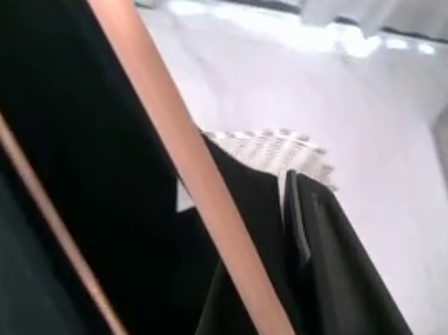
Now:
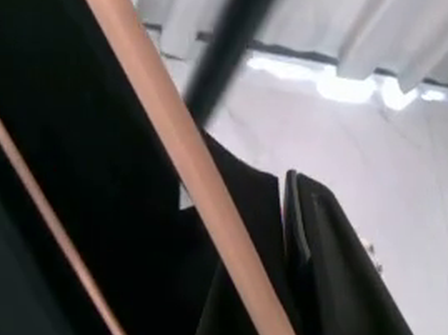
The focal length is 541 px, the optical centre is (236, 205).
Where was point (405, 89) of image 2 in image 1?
[366, 37]
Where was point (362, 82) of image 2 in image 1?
[324, 30]
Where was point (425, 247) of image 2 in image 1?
[387, 185]
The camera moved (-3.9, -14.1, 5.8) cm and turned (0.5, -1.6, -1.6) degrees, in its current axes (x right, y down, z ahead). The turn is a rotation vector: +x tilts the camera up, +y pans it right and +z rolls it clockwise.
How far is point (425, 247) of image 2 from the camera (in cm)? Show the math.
In image 1: (387, 185)
Lens distortion: small
With the camera's turn undone = (387, 185) rotated by (-0.5, 1.6, 1.6) degrees = (404, 194)
Shift in y = 194 - 247 = -53 px
Pixels from centre = 194 - 205 = -11 px
Depth = (focal length * move down - pixels from centre * move ahead) / shift = (541 * (-14.1) - (-11) * 5.8) / (-53) = (-7628.1 - (-63.8)) / (-53) = -7564.3 / (-53) = 142.7 cm
